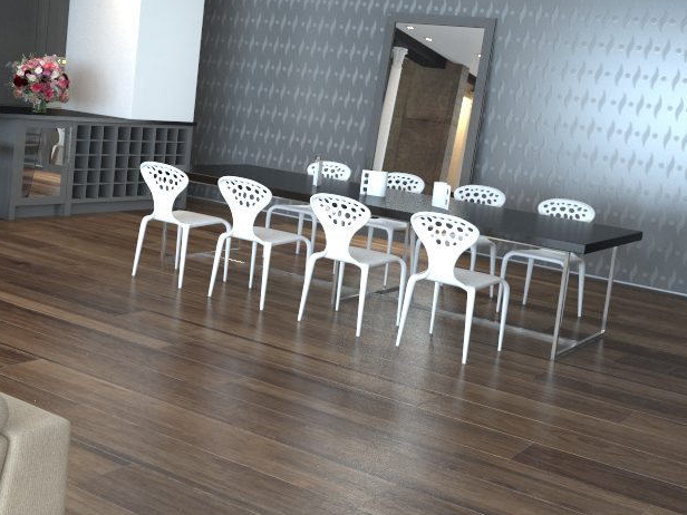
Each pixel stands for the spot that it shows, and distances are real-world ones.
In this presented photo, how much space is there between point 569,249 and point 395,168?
14.4ft

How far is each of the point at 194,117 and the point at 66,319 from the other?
246 inches

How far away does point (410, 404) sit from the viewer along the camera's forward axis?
4.82 metres

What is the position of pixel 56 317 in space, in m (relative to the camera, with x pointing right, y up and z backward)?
(-1.64, -0.34, -5.63)

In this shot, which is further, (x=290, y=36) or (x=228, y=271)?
(x=290, y=36)

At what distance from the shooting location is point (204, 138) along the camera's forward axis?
11.5 meters

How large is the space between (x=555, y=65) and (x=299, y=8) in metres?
3.00

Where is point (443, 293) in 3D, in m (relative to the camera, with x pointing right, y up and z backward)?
(0.76, -0.27, -7.59)

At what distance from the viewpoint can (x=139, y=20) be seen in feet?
31.1

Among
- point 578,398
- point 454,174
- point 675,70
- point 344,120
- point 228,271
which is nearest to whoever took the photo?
point 578,398

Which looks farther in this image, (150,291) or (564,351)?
(150,291)

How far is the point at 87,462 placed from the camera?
12.1 ft

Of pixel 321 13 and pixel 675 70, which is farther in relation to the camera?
pixel 321 13

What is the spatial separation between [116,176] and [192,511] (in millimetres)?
6904

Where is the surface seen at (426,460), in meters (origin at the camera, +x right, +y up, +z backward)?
(0.34, -0.83, -4.10)

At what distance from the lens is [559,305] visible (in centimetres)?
594

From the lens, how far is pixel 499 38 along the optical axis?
944 cm

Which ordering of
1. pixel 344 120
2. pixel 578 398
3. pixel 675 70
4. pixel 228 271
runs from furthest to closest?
1. pixel 344 120
2. pixel 675 70
3. pixel 228 271
4. pixel 578 398

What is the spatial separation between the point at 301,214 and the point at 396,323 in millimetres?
2330

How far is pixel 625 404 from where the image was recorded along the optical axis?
5237mm

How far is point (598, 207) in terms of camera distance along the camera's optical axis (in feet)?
29.8

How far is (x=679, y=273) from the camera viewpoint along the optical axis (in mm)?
8749

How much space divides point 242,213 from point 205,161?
5.25 m
